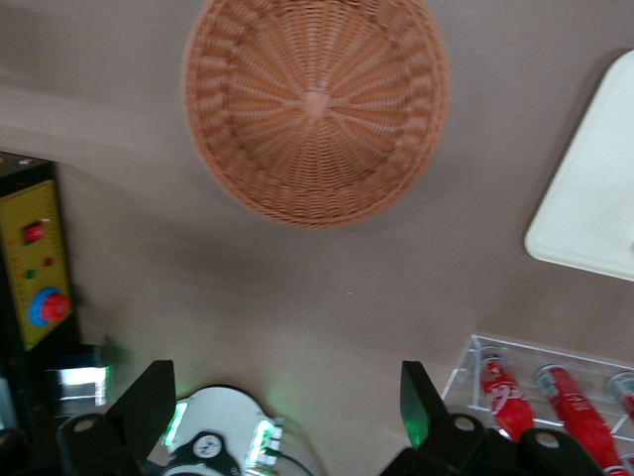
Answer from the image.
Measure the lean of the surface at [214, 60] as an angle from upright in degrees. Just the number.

39

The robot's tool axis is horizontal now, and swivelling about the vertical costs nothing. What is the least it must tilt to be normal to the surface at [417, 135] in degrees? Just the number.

33

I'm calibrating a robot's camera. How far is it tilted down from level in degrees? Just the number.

65

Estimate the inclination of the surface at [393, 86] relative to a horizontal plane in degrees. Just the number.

6

